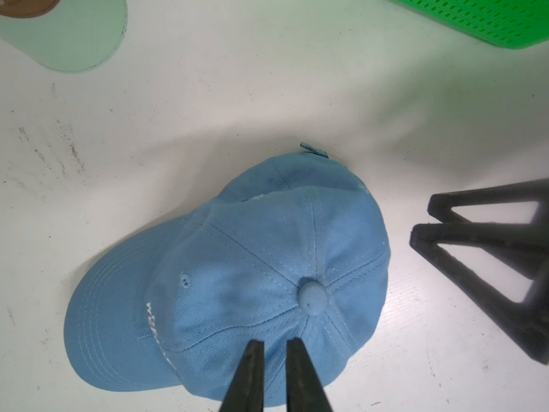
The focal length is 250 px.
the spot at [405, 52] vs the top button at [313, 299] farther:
The spot at [405, 52]
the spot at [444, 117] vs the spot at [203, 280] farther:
The spot at [444, 117]
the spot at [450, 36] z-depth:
0.256 metres
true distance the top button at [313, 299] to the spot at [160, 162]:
0.191 metres
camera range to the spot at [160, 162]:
0.247 metres
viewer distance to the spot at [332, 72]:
0.252 metres
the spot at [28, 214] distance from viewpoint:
0.243 metres
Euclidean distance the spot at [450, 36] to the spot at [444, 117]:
0.076 metres
